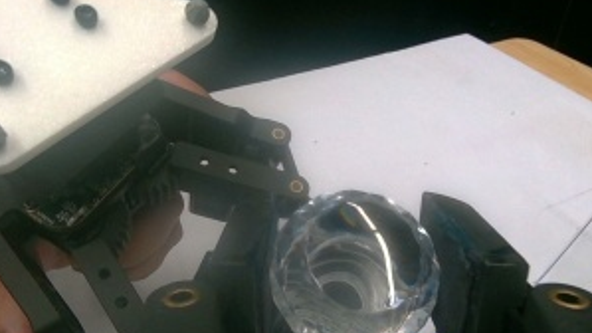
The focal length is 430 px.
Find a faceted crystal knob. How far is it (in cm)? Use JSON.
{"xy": [353, 262], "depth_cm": 9.1}
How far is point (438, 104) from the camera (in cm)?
41.5
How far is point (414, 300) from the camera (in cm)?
8.6
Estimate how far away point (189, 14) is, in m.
0.100
